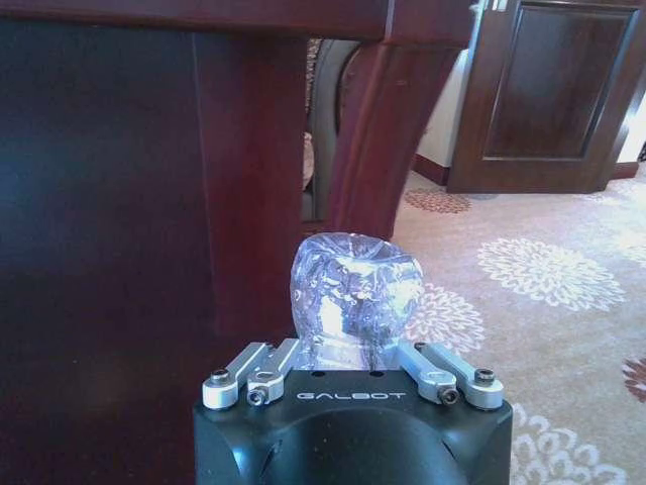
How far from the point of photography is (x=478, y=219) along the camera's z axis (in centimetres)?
159.9

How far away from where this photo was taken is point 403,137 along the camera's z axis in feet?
1.129

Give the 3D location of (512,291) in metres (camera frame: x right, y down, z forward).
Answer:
(0.571, 0.137, 1.161)

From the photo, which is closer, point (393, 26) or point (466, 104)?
point (393, 26)

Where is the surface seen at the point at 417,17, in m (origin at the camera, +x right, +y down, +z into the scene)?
(0.066, -0.151, 0.261)

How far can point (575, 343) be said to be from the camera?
97.8cm

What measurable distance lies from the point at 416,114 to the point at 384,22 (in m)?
0.087

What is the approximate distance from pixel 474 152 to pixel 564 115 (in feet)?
1.435

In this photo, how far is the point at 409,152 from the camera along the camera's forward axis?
0.362 m

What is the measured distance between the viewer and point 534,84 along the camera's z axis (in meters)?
1.691

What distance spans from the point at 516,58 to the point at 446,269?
102.7 centimetres

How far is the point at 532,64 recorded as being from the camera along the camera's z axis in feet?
5.420

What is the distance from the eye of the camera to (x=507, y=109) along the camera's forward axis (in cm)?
172.6

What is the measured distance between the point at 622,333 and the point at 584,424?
38.4 cm

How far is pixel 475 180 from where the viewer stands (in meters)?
1.844

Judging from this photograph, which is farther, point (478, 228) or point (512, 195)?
point (512, 195)

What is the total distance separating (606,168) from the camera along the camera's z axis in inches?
75.81

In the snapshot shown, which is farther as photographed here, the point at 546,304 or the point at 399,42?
the point at 546,304

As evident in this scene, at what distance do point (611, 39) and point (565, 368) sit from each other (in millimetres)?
1524

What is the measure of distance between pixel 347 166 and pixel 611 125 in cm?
205.6

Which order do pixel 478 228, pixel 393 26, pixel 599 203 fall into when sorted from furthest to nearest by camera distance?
pixel 599 203, pixel 478 228, pixel 393 26

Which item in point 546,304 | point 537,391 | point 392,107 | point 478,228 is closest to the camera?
point 392,107

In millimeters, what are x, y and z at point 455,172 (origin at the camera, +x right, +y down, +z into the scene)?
(635, -338, 1827)
